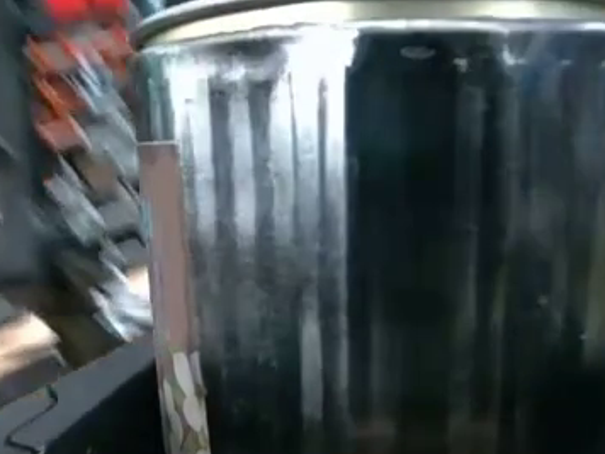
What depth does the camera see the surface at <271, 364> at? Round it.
3 in

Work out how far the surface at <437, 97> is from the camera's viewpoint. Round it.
2 in

